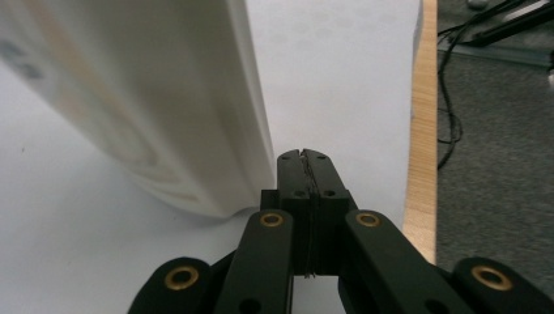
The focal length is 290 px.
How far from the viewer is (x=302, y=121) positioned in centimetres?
15.6

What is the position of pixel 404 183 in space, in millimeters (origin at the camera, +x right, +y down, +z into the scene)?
(61, 13, 135)

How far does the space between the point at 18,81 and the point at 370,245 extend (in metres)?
0.236

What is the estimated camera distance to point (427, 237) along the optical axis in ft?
0.453

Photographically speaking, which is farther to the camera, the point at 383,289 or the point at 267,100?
the point at 267,100

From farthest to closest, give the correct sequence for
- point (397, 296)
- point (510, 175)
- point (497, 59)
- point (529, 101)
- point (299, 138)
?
point (497, 59), point (529, 101), point (510, 175), point (299, 138), point (397, 296)

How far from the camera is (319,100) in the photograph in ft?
0.533

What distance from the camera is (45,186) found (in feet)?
0.480

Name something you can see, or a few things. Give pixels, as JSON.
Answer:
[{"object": "white bottle", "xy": [143, 104]}]

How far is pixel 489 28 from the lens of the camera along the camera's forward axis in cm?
107.7

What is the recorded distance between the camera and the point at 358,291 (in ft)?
0.224

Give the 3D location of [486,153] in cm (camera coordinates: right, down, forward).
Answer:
(64.1, -0.9, 86.0)

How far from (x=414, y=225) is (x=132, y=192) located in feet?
0.465

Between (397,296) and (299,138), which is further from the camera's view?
(299,138)

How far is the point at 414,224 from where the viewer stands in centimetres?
14.1

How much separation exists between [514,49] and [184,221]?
4.531 ft

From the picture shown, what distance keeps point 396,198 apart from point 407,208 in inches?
0.72

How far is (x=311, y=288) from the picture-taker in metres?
0.116
